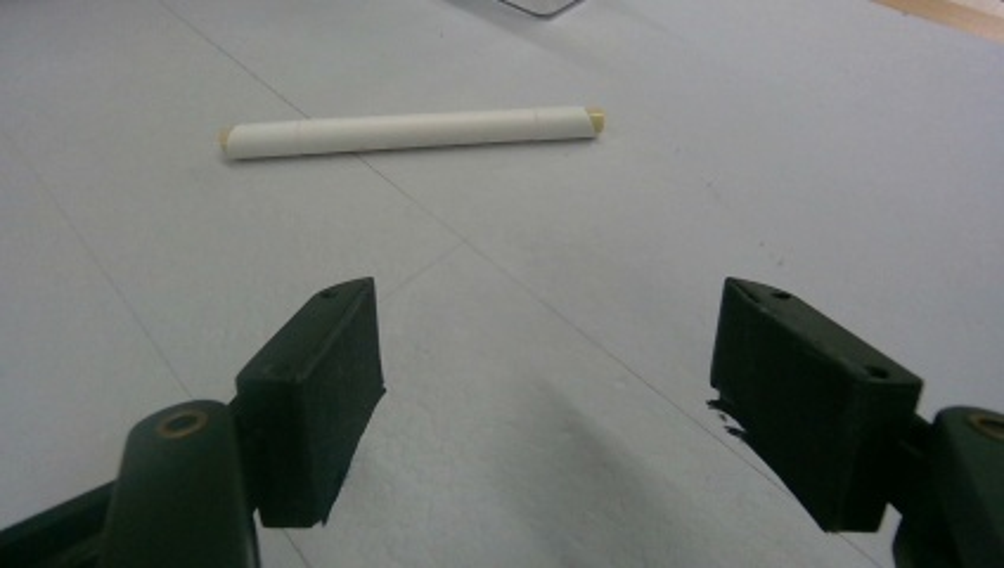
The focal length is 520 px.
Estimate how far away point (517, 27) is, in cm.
26.7
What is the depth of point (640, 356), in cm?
15.3
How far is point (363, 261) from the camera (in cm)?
17.1
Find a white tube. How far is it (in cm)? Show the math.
Pixel: (562, 124)
Edges: (221, 142), (601, 120)
Span in pixels = √((601 − 221)² + (142 − 120)²) = 381 px
Physical span ≈ 14.6 cm
Distance from the camera = focal length × physical span ÷ span in pixels = 520 × 14.6 ÷ 381 = 19.9 cm
